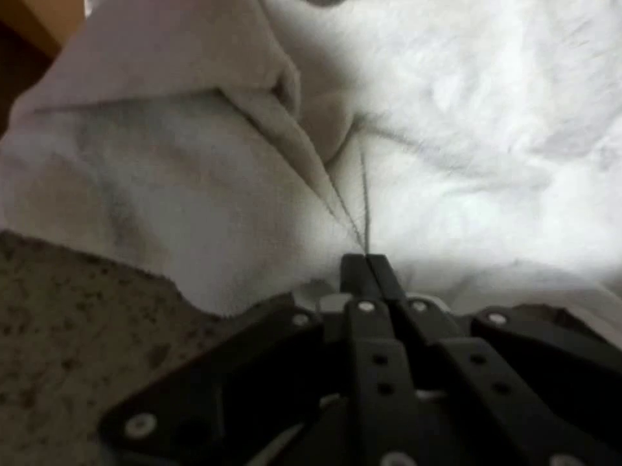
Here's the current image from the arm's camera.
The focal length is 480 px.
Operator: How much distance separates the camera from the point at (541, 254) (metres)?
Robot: I'd estimate 0.257 metres.
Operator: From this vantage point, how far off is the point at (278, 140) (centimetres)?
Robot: Estimated at 18.9 centimetres.
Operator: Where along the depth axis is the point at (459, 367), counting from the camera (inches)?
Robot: Its depth is about 3.8 inches.
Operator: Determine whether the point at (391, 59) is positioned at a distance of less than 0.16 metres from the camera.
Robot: no
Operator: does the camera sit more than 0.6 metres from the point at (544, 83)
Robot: no
